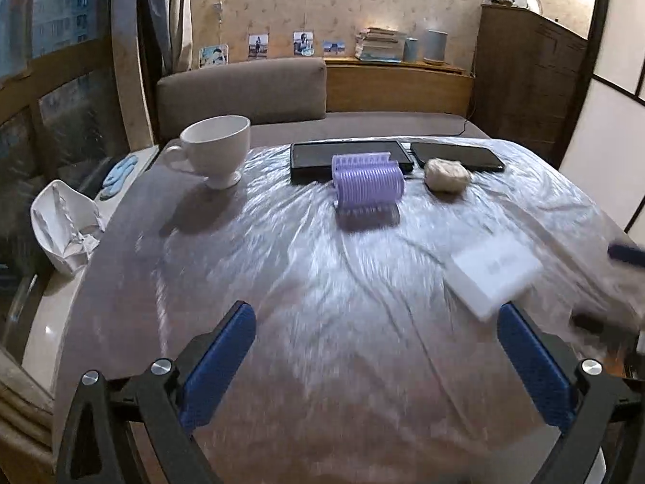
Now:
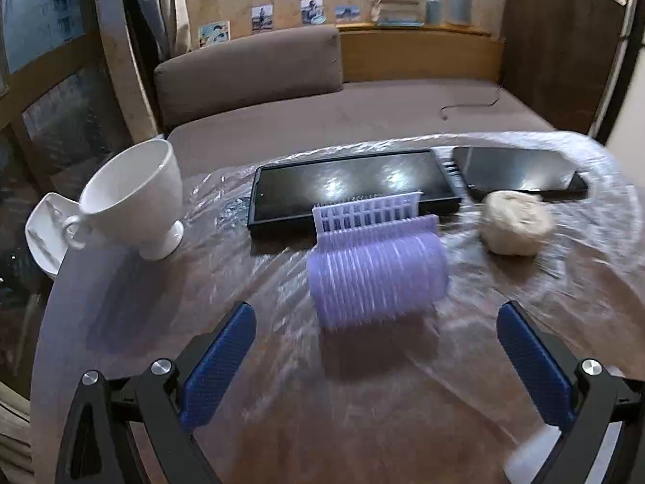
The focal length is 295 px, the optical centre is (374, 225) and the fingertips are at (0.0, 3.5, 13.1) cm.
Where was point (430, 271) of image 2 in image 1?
[394, 180]
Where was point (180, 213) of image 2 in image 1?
[240, 164]
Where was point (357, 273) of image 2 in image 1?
[356, 179]
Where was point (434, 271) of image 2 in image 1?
[397, 180]
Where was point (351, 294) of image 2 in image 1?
[352, 189]
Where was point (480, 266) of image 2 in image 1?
[423, 194]
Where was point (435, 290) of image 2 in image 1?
[397, 190]
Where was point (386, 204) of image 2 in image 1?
[371, 156]
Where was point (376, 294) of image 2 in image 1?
[366, 189]
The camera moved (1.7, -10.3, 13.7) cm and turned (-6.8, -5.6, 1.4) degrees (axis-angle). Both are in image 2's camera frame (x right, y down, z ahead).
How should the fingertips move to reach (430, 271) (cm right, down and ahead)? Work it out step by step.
In image 1: (394, 180)
Lens distortion: small
With the camera's turn undone = (394, 180) rotated by (6.8, 5.6, -1.4) degrees = (423, 142)
Shift in y = 142 − 271 = -129 px
Pixels from centre = 142 − 225 = -83 px
Depth = (focal length × move down − pixels from centre × move ahead) / shift = (295 × (-10.3) − (-83) × 13.7) / (-129) = (-3038.5 − (-1137.1)) / (-129) = -1901.4 / (-129) = 14.7 cm
Right of the camera = (x − centre x) × depth / focal length = (430 − 374) × 14.7 / 295 = 2.8 cm
Down from the camera = (y − centre y) × depth / focal length = (271 − 225) × 14.7 / 295 = 2.3 cm
Offset = (right, down, depth) − fingertips = (2.8, 2.3, 14.7) − (0.0, 3.5, 13.1) = (2.8, -1.2, 1.6) cm
Between the fingers? no
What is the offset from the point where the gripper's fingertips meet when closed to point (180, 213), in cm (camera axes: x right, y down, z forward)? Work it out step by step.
In image 1: (240, 164)
Lens distortion: too large to triangulate
Estimated depth ≈ 21.7 cm
Right of the camera ≈ -17.0 cm
Down from the camera ≈ -1.1 cm
Offset = (right, down, depth) − fingertips = (-17.0, -1.1, 21.7) − (0.0, 3.5, 13.1) = (-17.0, -4.6, 8.6) cm
Between the fingers? no
